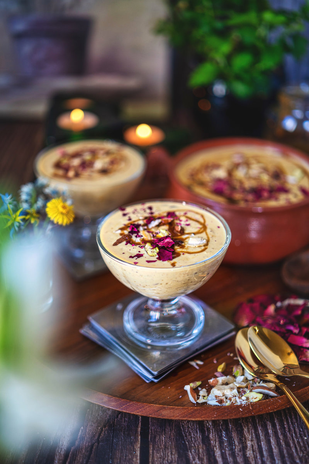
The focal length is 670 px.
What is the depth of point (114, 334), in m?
0.555
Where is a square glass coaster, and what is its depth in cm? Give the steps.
Position in the image: (152, 354)
Edge pixels: (80, 331), (233, 333)
Size in the image = √((233 - 80)² + (333 - 331)²) = 153 px
Physical size ≈ 12.6 cm
Depth = focal length × physical size / size in the image = 670 × 12.6 / 153 = 55.2 cm
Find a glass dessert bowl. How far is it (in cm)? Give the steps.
Position in the image: (163, 265)
Edge pixels: (163, 199), (163, 345)
Size in the image = 345 - 199 = 146 px
Physical size ≈ 11.6 cm
Depth = focal length × physical size / size in the image = 670 × 11.6 / 146 = 53.2 cm
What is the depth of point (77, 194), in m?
0.631
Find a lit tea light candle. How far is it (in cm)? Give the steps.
Position in the image: (143, 135)
Edge pixels: (123, 135), (165, 135)
Size in the image = 165 - 123 = 42 px
Physical size ≈ 5.6 cm
Depth = focal length × physical size / size in the image = 670 × 5.6 / 42 = 89.3 cm
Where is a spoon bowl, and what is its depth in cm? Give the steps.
Position in the image: (251, 358)
Edge pixels: (236, 336), (274, 382)
Size in the image = √((274 - 236)² + (382 - 336)²) = 60 px
Physical size ≈ 4.8 cm
Depth = focal length × physical size / size in the image = 670 × 4.8 / 60 = 53.6 cm
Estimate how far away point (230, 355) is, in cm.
54.7
